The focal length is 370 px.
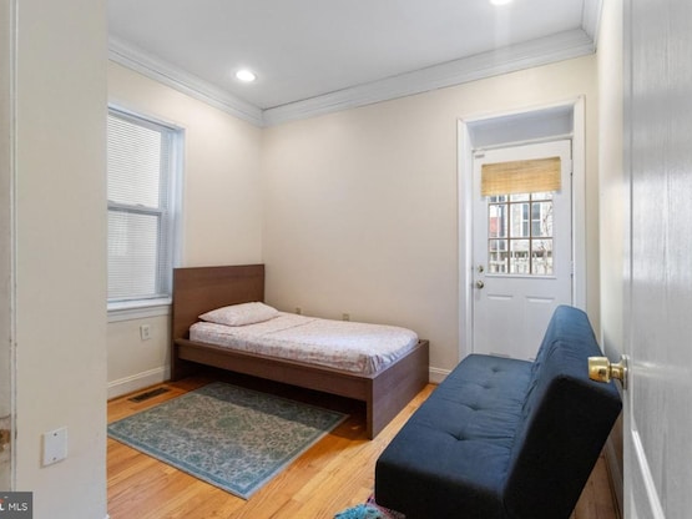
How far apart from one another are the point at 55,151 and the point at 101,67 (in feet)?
1.36

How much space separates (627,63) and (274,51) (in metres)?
2.89

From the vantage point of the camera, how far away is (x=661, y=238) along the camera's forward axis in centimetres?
50

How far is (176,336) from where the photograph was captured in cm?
340

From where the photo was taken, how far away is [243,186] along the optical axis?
417 cm

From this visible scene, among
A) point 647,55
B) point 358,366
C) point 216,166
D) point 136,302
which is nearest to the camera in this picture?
point 647,55

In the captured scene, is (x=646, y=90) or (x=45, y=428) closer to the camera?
(x=646, y=90)

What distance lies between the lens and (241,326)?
340 cm

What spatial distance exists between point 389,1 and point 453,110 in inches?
43.8

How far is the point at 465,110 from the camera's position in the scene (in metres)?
3.23

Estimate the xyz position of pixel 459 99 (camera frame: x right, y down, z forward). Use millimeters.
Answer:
(994, -1403, 3255)

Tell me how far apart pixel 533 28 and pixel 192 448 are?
3682 mm

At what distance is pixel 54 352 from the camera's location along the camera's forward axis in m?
1.43

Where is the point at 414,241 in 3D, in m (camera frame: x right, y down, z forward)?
(0.64, -0.17, 3.47)

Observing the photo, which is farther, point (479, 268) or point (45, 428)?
point (479, 268)

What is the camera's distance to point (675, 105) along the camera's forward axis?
0.44 metres

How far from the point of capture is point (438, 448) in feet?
4.90

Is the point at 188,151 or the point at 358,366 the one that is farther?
the point at 188,151

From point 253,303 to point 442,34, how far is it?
9.70ft

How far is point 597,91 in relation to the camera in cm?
268

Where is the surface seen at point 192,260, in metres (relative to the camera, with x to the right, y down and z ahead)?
(-1.48, 0.01, 3.59)

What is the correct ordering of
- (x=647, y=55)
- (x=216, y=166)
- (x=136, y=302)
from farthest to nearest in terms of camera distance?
(x=216, y=166) → (x=136, y=302) → (x=647, y=55)

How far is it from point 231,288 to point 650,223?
147 inches
